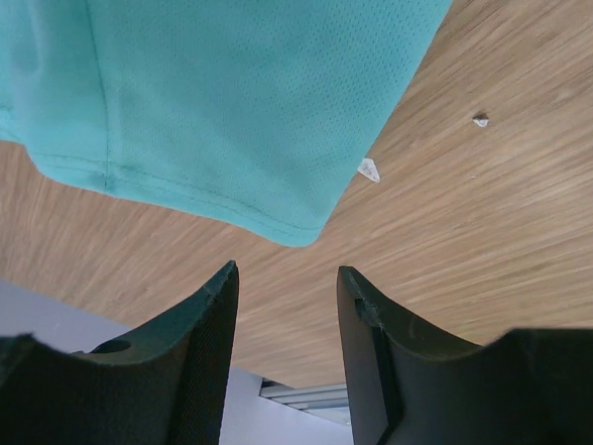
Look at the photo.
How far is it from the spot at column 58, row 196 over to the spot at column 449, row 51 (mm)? 213 mm
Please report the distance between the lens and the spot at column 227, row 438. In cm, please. 50.8 cm
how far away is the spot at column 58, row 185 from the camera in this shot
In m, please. 0.215 m
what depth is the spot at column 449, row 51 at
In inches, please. 4.6 in
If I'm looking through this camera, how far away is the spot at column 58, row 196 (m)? 0.224 m
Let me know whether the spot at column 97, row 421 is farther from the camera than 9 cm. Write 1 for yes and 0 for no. 0
